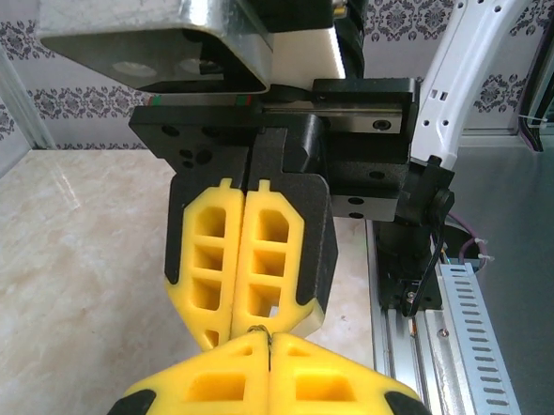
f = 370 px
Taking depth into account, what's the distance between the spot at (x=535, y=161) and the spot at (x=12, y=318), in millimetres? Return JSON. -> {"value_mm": 822}
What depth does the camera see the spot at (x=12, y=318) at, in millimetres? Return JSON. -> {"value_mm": 461}
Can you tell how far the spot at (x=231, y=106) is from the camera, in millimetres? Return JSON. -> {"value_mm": 129}
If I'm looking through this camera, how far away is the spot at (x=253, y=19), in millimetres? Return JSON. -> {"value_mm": 84}
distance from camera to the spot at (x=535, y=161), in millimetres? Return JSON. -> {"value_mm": 624}
